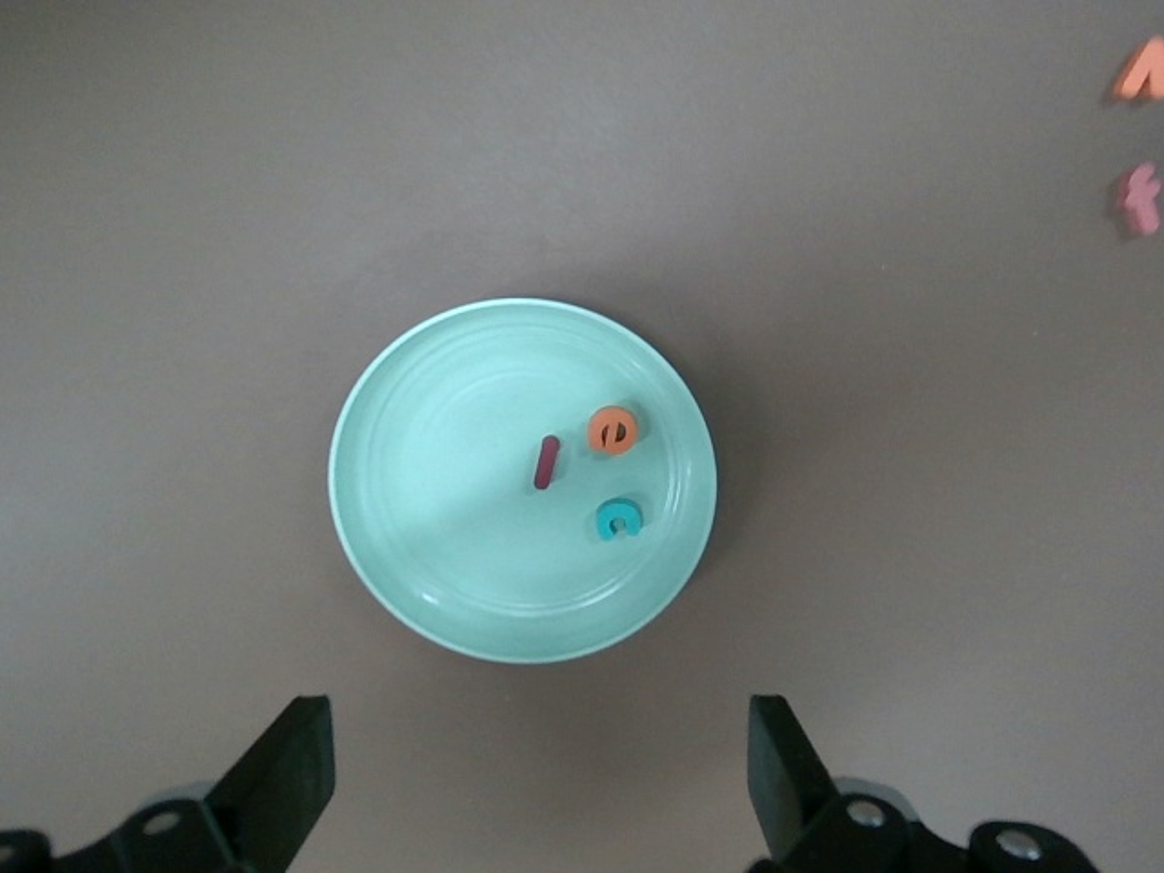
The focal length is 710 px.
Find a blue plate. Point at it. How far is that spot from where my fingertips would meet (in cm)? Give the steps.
Where the fingertips would meet: pixel (543, 710), depth: about 16.4 cm
Blue plate: pixel (495, 564), depth: about 39.3 cm
Forward = object depth - fingertip depth = 39.3 - 16.4 = 22.9 cm
Right of the fingertips: about -4.1 cm
Down from the fingertips: about 0.5 cm
Total distance = sqrt(forward^2 + right^2 + down^2) = sqrt(22.9^2 + (-4.1)^2 + 0.5^2) = 23.3 cm
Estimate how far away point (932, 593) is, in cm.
41.0
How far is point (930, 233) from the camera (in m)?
0.357
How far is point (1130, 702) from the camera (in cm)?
43.3
